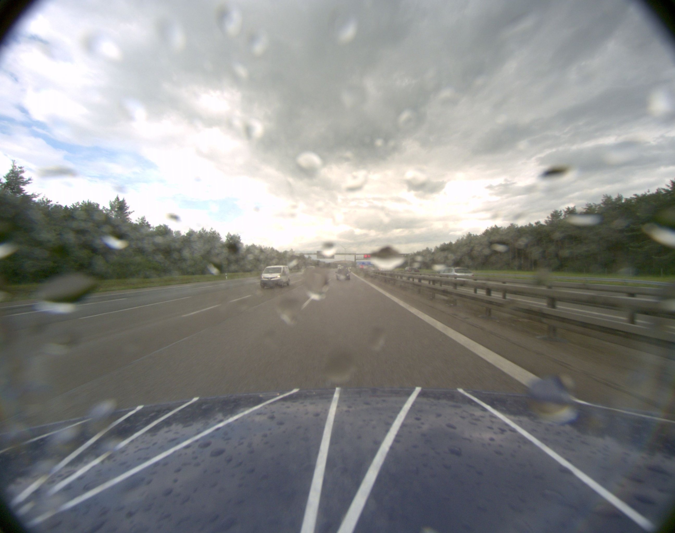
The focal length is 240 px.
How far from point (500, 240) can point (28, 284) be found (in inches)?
3658

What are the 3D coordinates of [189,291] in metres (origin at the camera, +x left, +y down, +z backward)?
(12.13, 1.80, -19.24)

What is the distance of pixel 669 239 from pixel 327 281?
48621 millimetres

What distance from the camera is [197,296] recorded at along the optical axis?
15723mm

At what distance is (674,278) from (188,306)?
49.5 m

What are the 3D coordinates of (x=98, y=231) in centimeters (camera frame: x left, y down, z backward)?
(3061, -480, -3023)

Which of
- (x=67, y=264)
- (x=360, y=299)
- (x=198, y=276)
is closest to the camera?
(x=360, y=299)

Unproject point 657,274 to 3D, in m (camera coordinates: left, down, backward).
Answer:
(-47.96, 0.74, -35.66)

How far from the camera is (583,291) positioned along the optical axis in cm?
611

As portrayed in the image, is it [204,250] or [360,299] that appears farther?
[204,250]

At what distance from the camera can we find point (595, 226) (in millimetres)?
46012

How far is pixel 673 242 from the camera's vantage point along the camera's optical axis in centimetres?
3281

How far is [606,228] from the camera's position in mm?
40915

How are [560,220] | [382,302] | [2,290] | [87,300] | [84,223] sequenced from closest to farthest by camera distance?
[382,302] → [87,300] → [2,290] → [84,223] → [560,220]

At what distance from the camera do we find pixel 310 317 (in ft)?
25.9

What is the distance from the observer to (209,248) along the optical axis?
5644cm

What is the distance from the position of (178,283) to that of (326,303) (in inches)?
1056

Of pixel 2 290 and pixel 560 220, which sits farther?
pixel 560 220

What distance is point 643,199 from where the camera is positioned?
4021 centimetres

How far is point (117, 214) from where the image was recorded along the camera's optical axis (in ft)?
109

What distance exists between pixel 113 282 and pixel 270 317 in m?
29.4

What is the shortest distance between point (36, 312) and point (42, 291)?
47.9 feet
